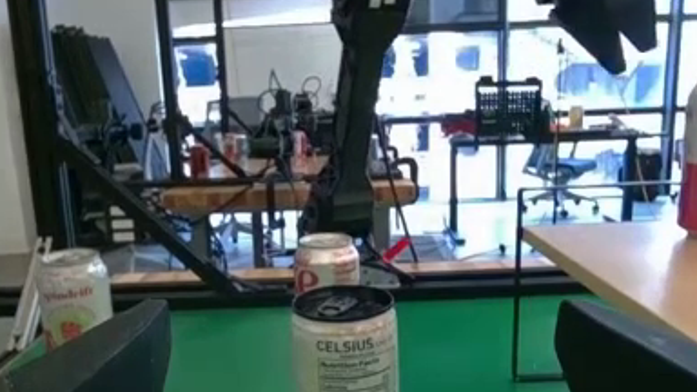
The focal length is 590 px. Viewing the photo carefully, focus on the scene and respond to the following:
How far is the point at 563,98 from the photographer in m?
4.419

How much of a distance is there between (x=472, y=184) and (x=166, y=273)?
3.501 meters

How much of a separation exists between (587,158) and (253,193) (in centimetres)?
277.7

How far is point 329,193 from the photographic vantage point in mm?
724

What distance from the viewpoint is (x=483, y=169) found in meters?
4.177

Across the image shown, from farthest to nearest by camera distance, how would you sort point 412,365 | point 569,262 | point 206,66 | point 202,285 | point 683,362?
point 206,66
point 202,285
point 412,365
point 569,262
point 683,362

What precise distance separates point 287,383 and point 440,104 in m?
3.876

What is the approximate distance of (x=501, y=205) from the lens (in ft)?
13.587

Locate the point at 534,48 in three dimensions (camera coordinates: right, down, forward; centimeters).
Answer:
(132.8, -105.5, 437.0)

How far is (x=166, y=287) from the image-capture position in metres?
0.856

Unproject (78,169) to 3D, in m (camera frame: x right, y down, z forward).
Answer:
(-0.397, -0.038, 0.853)

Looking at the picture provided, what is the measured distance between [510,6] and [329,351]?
446.8 cm

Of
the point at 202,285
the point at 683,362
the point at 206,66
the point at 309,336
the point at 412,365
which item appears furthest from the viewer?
the point at 206,66

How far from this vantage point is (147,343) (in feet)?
0.302

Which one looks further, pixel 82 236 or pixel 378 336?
pixel 82 236

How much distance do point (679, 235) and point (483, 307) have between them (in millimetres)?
337

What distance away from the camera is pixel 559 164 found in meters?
4.031

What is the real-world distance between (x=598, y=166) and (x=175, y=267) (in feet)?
12.056

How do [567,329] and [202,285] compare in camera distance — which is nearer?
[567,329]

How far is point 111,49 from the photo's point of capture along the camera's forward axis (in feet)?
12.646

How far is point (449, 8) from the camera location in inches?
171.44

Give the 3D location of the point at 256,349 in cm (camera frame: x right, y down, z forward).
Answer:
(-10.8, 18.0, 68.0)

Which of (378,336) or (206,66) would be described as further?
(206,66)
